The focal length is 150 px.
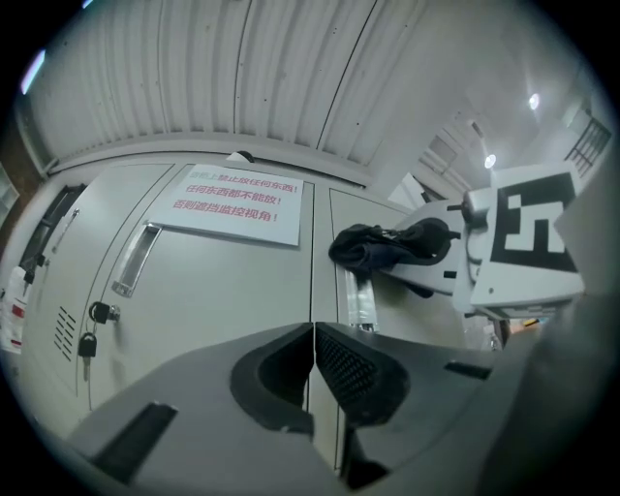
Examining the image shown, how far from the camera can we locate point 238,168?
23.6cm

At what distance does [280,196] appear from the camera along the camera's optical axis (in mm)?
222

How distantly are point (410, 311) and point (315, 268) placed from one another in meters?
0.154

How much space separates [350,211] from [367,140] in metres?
1.198

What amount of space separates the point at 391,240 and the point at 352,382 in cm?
13.2

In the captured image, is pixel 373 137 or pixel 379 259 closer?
pixel 379 259

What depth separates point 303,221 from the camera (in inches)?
8.21

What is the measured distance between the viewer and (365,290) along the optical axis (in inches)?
7.02

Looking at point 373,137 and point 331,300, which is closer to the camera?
point 331,300

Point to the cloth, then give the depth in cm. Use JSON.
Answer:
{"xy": [373, 244], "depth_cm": 14.1}

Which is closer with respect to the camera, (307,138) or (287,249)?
(287,249)

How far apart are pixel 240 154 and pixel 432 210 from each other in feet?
1.292

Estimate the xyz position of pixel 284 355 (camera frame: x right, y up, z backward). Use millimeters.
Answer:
(-15, -58, -68)

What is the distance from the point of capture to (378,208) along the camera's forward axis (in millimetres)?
284

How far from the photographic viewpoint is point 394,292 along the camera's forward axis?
189 mm

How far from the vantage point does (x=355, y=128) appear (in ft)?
3.104

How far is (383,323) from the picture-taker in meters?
0.160

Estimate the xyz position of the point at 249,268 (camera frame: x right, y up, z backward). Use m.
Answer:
(-0.067, -0.023, -0.152)
